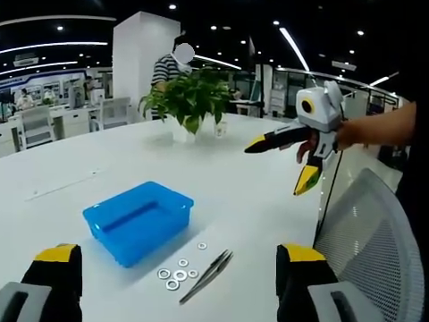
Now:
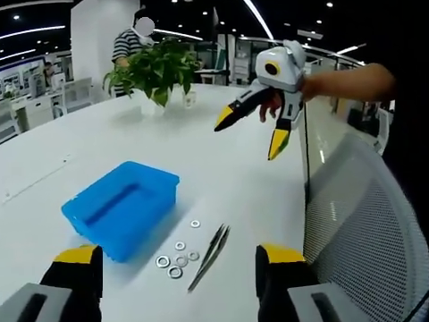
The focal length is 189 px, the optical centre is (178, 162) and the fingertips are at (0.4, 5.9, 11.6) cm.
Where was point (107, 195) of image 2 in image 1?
[127, 208]
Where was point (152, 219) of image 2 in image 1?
[163, 235]
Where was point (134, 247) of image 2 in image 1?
[142, 257]
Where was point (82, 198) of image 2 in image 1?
[103, 207]
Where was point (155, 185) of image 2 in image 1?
[172, 206]
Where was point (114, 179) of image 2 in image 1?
[135, 195]
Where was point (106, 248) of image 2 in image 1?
[116, 252]
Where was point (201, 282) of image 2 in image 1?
[194, 297]
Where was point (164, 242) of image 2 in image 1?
[169, 257]
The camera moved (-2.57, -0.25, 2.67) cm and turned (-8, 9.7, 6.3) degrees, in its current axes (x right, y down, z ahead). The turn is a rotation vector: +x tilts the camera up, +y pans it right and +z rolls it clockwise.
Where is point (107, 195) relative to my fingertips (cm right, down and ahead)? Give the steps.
Match in image 1: (127, 208)
Lens distortion: too large to triangulate
Estimated depth ≈ 32.7 cm
Right of the camera ≈ -12.9 cm
Down from the camera ≈ 6.0 cm
From the fingertips = (right, down, depth) - fingertips = (-12.9, 6.0, 32.7) - (0.4, 5.9, 11.6) = (-13.3, 0.1, 21.1) cm
Between the fingers? no
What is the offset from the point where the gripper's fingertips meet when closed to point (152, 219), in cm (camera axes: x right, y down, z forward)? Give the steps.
Match in image 1: (163, 235)
Lens distortion: small
Corrected for the turn = (163, 235) rotated by (8, -9.7, -6.3) degrees = (138, 210)
Disparity in x = 138 - 152 = -14 px
Pixels from centre = 138 - 178 = -40 px
Depth = (focal length · move right - pixels from centre · move ahead) / disparity = (189 · (-2.57) - (-40) · 2.67) / (-14) = (-485.73 - (-106.8)) / (-14) = -378.93 / (-14) = 27.1 cm
Right of the camera ≈ -3.8 cm
Down from the camera ≈ 8.4 cm
From the fingertips = (right, down, depth) - fingertips = (-3.8, 8.4, 27.1) - (0.4, 5.9, 11.6) = (-4.2, 2.5, 15.5) cm
Between the fingers? no
